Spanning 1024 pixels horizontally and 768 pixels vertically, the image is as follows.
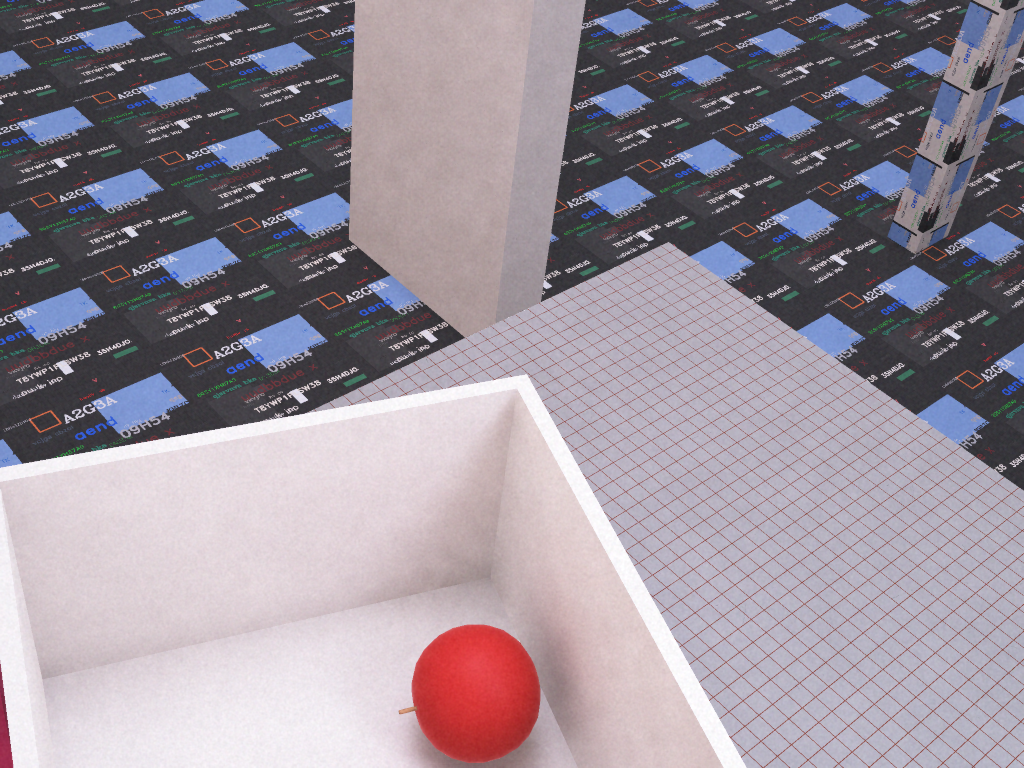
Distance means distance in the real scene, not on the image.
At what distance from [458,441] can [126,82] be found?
245.2cm

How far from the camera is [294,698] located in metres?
0.80

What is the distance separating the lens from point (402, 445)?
2.513ft

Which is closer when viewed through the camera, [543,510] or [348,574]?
[543,510]

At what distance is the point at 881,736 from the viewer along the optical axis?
2.704 ft

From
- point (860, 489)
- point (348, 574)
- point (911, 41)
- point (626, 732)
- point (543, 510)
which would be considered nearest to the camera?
point (626, 732)

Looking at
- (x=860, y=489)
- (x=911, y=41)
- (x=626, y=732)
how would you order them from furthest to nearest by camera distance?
(x=911, y=41)
(x=860, y=489)
(x=626, y=732)

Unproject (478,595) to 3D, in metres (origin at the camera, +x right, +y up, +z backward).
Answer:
(-0.022, -0.136, -0.868)

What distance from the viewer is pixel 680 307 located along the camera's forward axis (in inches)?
44.18

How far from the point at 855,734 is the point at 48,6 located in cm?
293.2

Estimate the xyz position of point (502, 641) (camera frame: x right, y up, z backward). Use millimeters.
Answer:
(-5, -144, -751)

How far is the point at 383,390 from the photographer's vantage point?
100.9 centimetres

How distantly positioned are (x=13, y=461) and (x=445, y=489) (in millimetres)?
1506

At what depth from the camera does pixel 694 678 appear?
631 millimetres

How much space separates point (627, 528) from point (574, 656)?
190mm

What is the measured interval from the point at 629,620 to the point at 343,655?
0.744 feet

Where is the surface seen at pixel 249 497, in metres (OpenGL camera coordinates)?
(-0.146, -0.063, -0.749)

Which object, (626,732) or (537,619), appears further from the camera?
(537,619)

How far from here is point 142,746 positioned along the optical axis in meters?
0.76

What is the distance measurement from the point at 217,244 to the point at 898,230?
1.39m

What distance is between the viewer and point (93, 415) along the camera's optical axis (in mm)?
2207

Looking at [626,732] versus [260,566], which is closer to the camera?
[626,732]

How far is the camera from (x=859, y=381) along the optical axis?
107.4 cm
